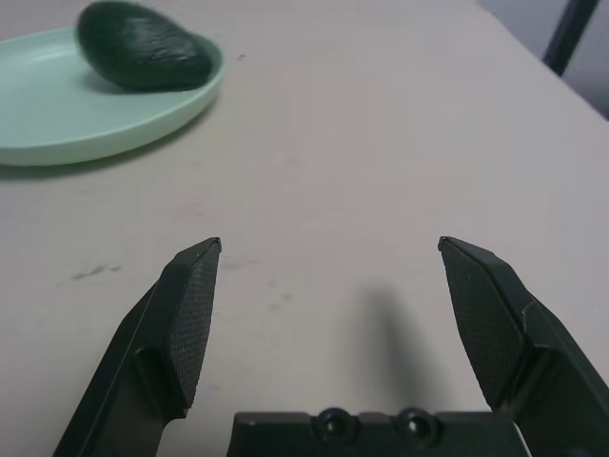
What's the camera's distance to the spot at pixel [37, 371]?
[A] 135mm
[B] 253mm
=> A
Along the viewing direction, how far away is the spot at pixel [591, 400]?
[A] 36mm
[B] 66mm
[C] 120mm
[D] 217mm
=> B
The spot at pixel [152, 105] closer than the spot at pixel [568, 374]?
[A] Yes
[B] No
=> B
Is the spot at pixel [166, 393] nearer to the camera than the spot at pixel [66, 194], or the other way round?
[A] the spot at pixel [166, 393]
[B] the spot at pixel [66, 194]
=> A
